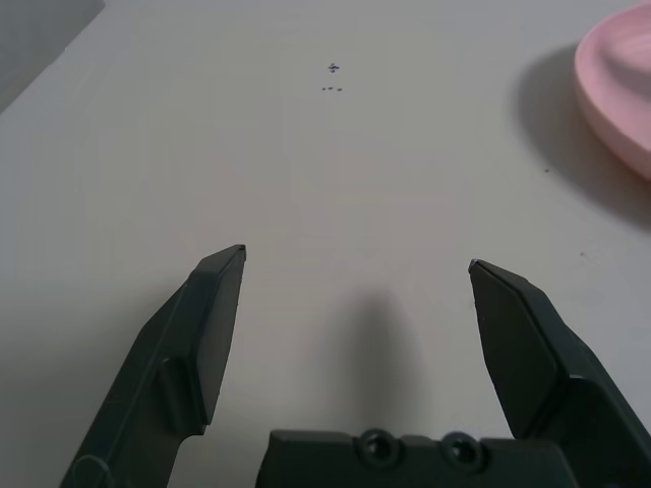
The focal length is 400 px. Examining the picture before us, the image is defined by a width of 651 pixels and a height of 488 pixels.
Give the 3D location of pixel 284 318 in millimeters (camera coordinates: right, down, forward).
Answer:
(-17, 31, 169)

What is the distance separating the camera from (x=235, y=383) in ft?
0.513

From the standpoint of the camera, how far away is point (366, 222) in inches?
7.45

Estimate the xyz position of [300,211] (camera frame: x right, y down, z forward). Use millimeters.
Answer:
(-12, -16, 194)

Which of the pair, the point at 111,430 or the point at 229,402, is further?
the point at 229,402

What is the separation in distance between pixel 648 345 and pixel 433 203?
3.95 inches

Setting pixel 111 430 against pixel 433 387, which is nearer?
pixel 111 430

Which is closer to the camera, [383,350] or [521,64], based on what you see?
[383,350]

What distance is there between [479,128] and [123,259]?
7.47 inches

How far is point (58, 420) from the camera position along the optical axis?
150mm

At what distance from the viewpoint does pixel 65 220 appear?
197mm

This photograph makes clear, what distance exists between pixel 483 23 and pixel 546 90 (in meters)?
0.065

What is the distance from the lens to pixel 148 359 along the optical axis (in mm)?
77

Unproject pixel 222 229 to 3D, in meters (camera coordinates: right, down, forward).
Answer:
(-0.049, -0.008, 0.192)

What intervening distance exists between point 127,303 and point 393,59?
7.88 inches

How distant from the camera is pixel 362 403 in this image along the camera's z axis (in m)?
0.150

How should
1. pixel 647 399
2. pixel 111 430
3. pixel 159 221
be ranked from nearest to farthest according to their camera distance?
pixel 111 430 < pixel 647 399 < pixel 159 221

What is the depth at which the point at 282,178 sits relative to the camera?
0.666 ft

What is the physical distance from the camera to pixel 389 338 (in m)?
0.162

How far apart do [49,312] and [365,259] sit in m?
0.139

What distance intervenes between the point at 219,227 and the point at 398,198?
87 millimetres

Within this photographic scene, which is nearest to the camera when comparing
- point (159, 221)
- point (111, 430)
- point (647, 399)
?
point (111, 430)

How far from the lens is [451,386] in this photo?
15.1 centimetres
